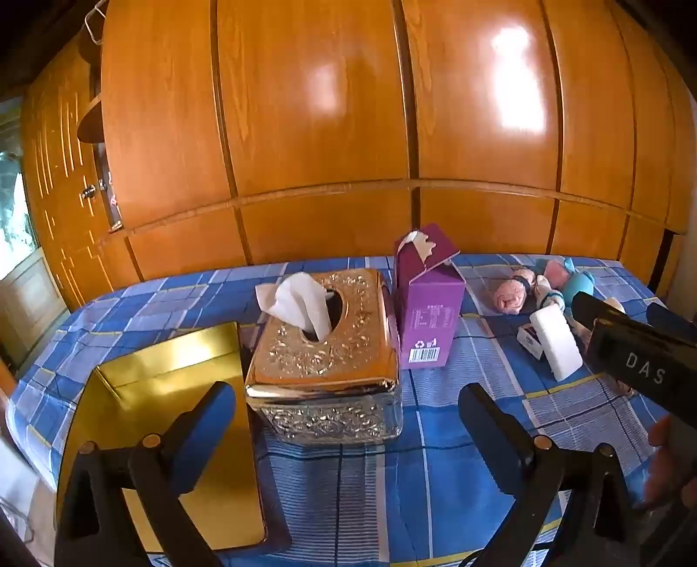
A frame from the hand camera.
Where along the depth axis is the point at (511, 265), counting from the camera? 50.9 centimetres.
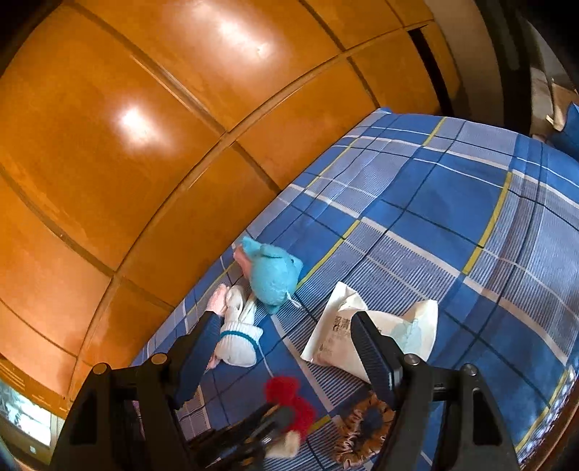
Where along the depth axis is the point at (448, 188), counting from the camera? 21.3 centimetres.
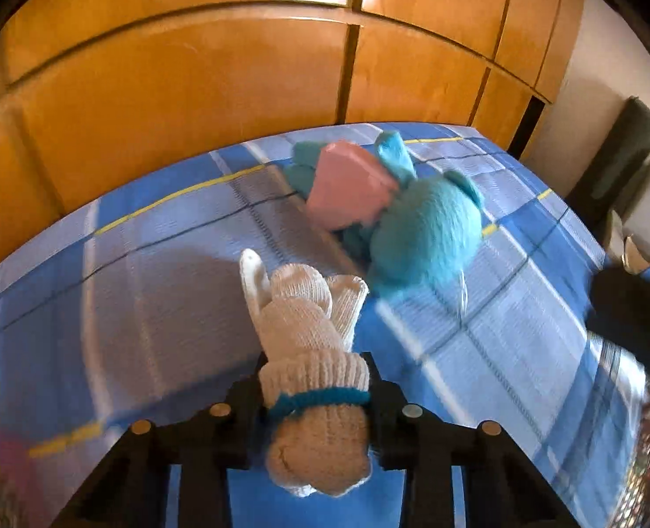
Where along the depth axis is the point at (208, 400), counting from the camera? 11.1 centimetres.
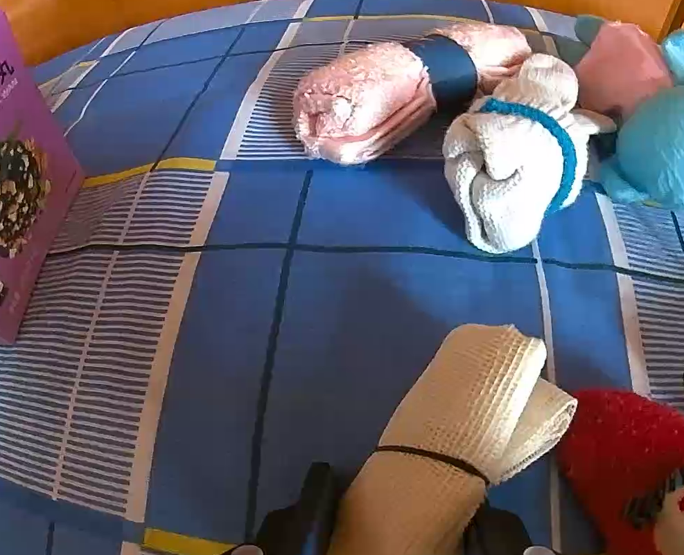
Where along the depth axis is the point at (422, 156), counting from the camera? 18.1 centimetres.
